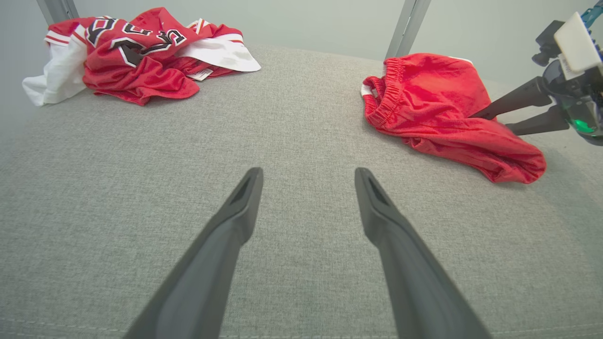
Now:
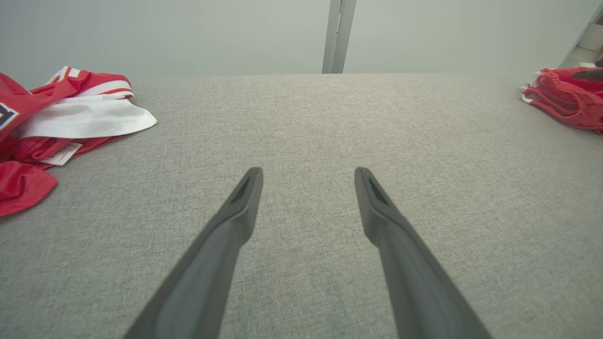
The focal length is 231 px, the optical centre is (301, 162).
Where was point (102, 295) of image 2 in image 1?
[233, 148]
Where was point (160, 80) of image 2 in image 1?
[256, 44]
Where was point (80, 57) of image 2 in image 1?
[186, 18]
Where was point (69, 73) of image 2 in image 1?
[204, 23]
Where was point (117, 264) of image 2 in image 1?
[241, 137]
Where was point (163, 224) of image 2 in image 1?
[268, 124]
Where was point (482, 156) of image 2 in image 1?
hidden
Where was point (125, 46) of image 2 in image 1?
[222, 15]
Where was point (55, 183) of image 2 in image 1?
[198, 89]
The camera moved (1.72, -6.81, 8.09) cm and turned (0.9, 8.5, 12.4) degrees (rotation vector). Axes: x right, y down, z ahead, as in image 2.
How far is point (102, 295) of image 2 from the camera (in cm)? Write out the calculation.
In image 1: (233, 148)
Lens distortion: too large to triangulate
Estimated depth ≈ 12.5 cm
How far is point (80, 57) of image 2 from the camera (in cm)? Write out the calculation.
In image 1: (186, 18)
Lens distortion: too large to triangulate
Estimated depth ≈ 53.5 cm
